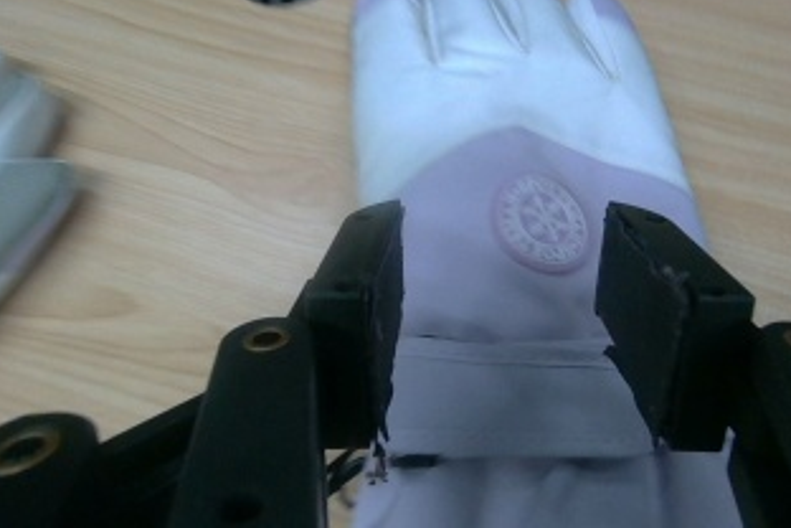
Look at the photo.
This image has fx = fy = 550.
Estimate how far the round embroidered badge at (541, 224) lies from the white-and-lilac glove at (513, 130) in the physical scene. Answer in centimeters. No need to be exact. 3 cm
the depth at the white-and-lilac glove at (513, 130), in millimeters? 166 mm
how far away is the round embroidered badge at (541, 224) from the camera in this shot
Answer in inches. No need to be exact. 6 in
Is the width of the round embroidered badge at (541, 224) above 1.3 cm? yes
